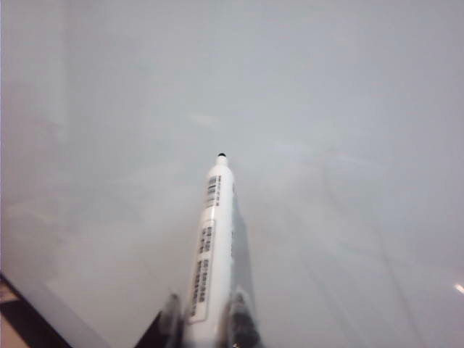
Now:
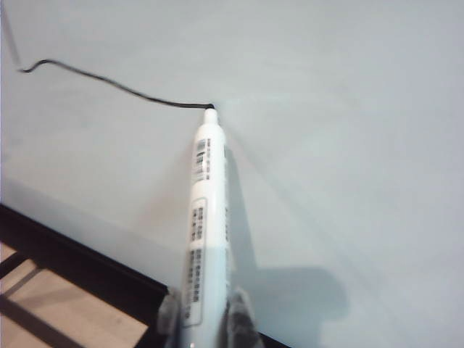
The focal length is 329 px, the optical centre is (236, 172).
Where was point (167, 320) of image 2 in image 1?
on the gripper
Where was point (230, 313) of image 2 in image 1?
on the gripper
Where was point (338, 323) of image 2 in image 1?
out of view
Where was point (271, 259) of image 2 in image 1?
out of view
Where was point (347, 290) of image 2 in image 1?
out of view
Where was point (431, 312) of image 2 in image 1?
out of view
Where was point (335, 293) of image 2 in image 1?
out of view
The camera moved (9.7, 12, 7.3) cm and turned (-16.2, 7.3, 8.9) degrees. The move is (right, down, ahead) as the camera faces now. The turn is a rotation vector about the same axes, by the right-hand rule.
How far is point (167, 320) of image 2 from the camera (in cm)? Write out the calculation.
In image 1: it moves with the camera, so can't triangulate
Depth by eye ≈ 8.3 cm
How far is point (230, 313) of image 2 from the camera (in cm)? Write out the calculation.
In image 1: it moves with the camera, so can't triangulate
Depth by eye ≈ 8.7 cm
